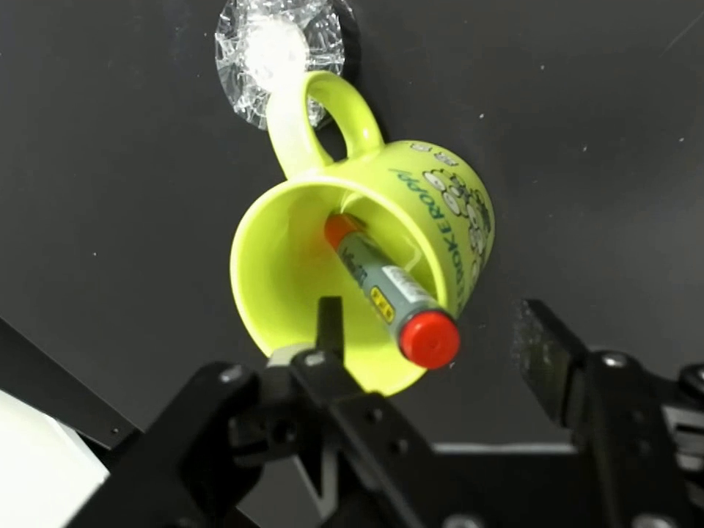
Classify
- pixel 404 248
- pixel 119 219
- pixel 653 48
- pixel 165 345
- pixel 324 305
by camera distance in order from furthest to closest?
pixel 165 345 > pixel 119 219 > pixel 404 248 > pixel 653 48 > pixel 324 305

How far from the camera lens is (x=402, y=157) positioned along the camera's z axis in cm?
22.2

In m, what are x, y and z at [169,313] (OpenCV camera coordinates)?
(-0.127, 0.034, 0.370)

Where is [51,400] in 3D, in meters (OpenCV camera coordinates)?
(-0.421, 0.191, 0.740)

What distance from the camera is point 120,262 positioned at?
0.372 metres

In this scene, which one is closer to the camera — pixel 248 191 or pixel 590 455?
pixel 590 455

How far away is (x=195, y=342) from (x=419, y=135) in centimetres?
21.4

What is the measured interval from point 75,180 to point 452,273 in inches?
11.48

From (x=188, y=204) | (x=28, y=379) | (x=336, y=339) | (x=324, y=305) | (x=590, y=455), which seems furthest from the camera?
(x=28, y=379)

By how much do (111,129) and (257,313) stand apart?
195 mm

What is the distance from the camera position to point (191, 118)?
1.006ft

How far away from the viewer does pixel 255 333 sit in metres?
0.213

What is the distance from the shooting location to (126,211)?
0.353 m

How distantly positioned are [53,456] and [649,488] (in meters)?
1.021

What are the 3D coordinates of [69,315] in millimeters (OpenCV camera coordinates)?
(-222, 41, 416)

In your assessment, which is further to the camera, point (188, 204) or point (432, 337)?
point (188, 204)

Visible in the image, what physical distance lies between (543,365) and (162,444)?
0.100 m

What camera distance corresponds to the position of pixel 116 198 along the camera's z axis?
0.352 m

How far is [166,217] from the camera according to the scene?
0.341 metres

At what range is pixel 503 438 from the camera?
30.0cm

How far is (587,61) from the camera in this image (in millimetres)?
221

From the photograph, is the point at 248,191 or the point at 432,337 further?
the point at 248,191

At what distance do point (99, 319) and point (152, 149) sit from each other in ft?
0.500
